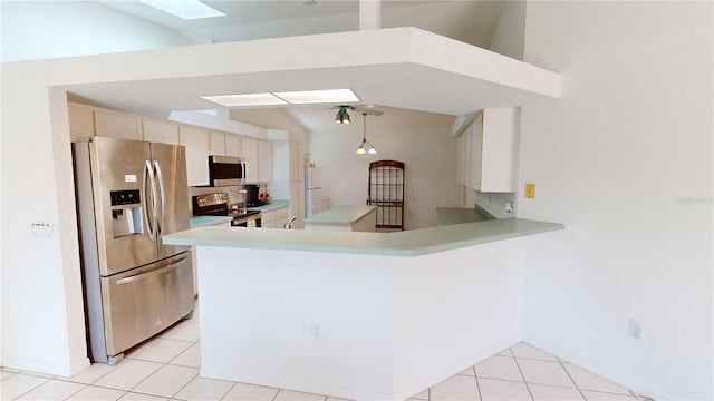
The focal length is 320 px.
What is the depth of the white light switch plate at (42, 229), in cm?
222.1
